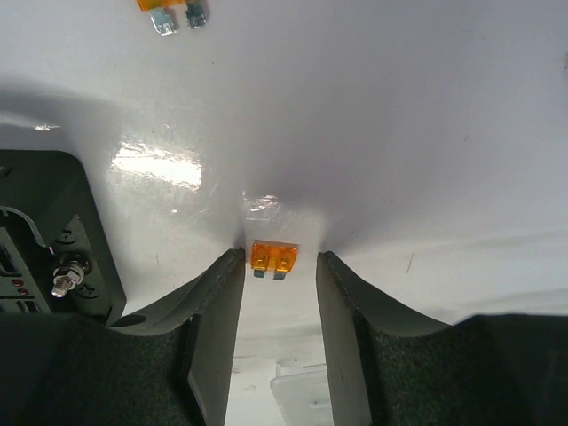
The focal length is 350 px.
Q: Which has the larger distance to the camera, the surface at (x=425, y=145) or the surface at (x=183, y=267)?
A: The surface at (x=183, y=267)
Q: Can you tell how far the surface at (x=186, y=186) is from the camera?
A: 13.0 centimeters
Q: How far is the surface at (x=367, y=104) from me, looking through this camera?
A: 11.3 centimeters
